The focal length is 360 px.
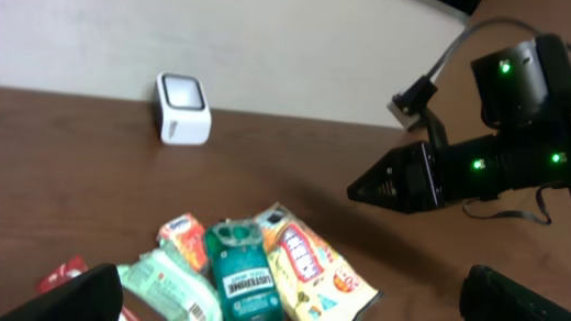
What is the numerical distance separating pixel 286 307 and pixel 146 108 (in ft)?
1.56

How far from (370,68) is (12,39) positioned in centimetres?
76.0

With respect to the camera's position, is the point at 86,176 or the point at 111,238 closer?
the point at 111,238

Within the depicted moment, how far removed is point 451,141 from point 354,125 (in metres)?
0.29

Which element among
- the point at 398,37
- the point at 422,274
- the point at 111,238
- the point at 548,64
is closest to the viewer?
the point at 548,64

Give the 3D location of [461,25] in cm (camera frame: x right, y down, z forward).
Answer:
(49.3, -37.7, 98.5)

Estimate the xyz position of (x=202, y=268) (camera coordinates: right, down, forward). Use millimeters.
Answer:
(-98, 129, 425)

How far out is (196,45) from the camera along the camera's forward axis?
703mm

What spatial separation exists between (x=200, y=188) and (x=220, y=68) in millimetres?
301

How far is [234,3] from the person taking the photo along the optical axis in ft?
2.25

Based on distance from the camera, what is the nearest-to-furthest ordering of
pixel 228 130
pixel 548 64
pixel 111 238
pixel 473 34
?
pixel 548 64
pixel 111 238
pixel 228 130
pixel 473 34

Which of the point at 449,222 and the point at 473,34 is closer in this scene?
the point at 449,222

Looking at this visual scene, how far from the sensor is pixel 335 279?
0.46 metres

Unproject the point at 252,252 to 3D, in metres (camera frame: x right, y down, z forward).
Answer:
(-0.041, 0.111, 0.434)

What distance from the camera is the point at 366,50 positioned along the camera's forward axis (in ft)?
2.93

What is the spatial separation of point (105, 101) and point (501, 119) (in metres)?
0.65

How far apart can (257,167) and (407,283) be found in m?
0.33

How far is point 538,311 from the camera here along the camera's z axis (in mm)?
67

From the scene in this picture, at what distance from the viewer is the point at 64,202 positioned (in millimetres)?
459

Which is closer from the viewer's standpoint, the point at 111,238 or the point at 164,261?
the point at 164,261

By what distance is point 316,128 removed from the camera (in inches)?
36.18

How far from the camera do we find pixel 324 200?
67.5 cm

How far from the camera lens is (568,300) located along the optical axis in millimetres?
705
